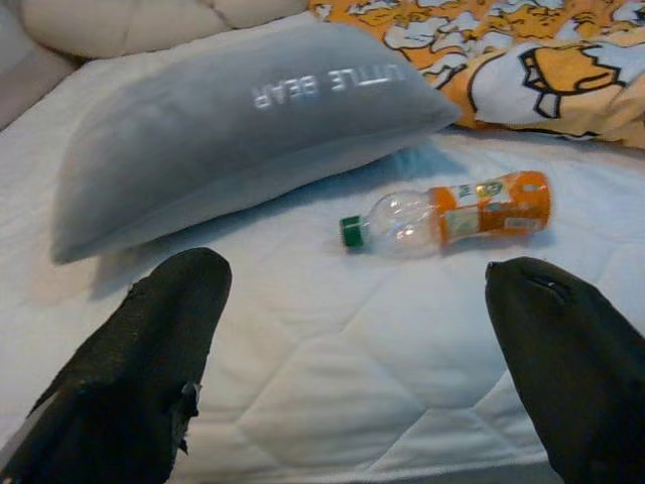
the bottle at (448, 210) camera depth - 35.2 cm
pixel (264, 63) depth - 40.0 cm
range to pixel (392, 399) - 33.4 cm
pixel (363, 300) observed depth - 36.3 cm
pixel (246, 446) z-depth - 33.9 cm
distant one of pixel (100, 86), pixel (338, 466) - Pixel (100, 86)
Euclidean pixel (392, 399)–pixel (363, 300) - 8.4 cm
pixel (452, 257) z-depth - 37.2 cm
